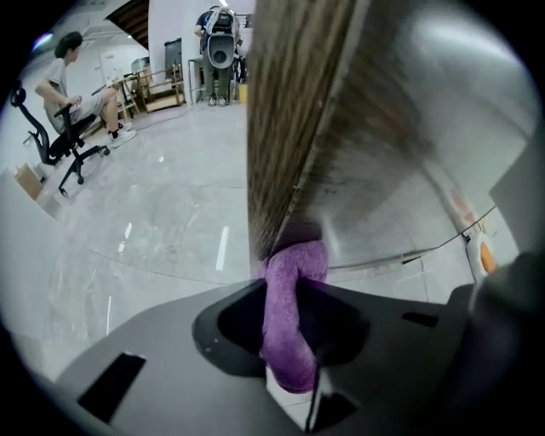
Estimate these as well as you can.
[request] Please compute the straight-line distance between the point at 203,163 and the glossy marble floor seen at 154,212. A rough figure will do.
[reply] Approximately 36 centimetres
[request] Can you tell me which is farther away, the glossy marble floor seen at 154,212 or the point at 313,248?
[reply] The glossy marble floor seen at 154,212
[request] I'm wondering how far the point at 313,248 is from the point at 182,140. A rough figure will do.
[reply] Approximately 115 centimetres
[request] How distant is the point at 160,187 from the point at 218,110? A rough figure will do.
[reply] Approximately 146 centimetres
